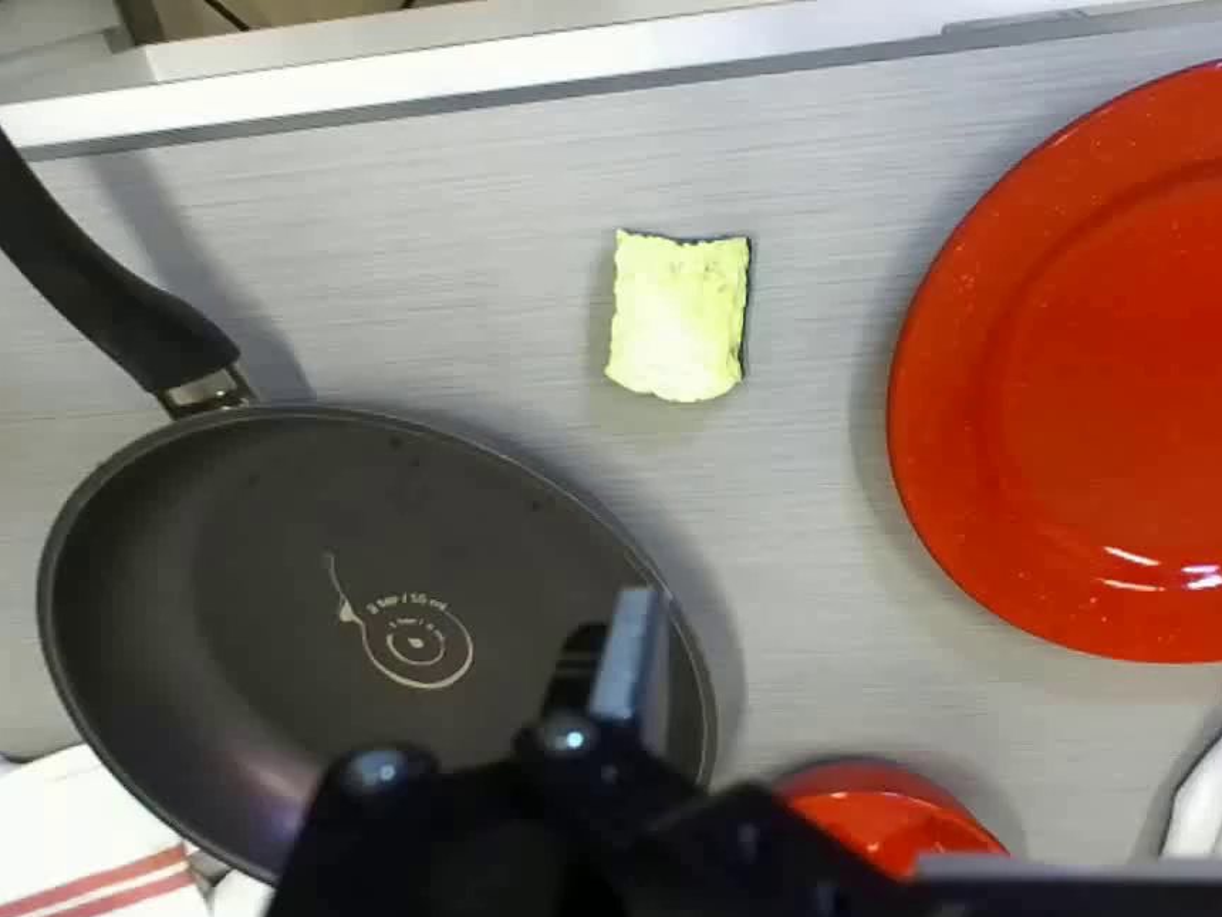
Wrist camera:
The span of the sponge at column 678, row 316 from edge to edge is 5.4 centimeters.
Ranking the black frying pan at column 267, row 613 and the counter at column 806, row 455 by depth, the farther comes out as the black frying pan.
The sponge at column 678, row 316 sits 40.7 centimeters from the camera.
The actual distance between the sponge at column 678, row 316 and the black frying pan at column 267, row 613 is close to 28.6 centimeters.
